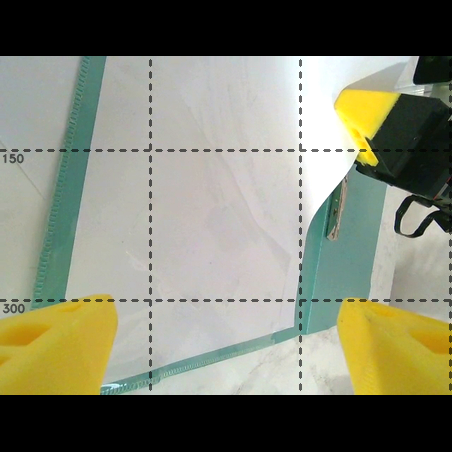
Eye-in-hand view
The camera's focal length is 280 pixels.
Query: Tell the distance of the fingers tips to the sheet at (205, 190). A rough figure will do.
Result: approx. 9 centimetres
